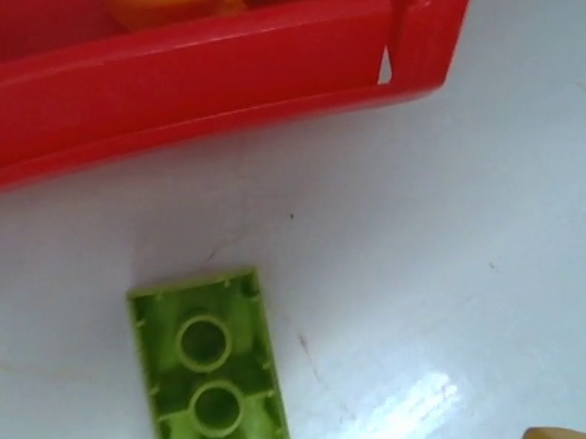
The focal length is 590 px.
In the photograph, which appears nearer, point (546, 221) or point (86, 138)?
point (86, 138)

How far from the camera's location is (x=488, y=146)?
178 mm

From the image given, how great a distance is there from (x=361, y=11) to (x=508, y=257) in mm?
91

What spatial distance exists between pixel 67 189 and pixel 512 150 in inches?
5.04

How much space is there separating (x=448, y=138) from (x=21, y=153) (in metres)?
0.117

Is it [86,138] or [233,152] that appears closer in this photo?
[86,138]

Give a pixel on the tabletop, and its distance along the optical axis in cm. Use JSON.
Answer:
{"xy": [552, 184], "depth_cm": 18.2}

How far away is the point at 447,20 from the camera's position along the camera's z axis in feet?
0.427

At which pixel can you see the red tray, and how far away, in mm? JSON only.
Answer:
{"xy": [153, 95], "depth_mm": 120}

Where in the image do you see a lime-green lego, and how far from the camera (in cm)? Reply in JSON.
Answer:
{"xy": [214, 407], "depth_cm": 13.9}

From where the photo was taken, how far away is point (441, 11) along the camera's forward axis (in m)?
0.128

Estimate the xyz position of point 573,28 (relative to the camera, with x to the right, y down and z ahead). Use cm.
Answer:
(8.3, -5.6, 18.5)

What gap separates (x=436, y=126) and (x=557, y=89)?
39 millimetres

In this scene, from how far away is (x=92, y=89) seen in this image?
113 millimetres

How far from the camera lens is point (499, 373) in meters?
0.177

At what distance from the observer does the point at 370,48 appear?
0.427ft

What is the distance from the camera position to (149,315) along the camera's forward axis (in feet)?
0.449

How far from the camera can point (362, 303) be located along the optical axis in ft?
0.553

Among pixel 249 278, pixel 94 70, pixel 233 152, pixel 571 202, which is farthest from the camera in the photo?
pixel 571 202

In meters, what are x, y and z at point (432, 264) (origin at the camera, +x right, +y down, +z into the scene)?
(0.040, 0.013, 0.173)
